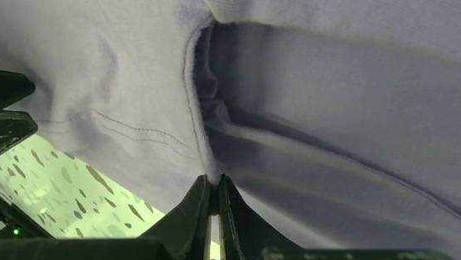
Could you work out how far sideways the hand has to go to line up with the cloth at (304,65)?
3.0 centimeters right
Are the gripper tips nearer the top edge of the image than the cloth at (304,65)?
no
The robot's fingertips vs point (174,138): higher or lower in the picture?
lower
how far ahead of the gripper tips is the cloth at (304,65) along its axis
about 0.7 centimeters
